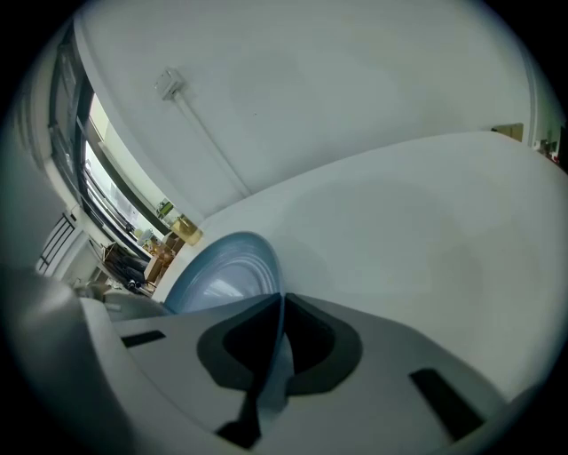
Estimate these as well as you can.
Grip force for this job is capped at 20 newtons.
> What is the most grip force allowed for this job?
20 newtons
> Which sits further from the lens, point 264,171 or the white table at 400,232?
point 264,171
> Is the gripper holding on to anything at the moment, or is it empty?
The gripper is holding the blue plate by its edge.
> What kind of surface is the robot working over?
It is working over a smooth, plain white tabletop.
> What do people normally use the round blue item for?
Serving or holding food
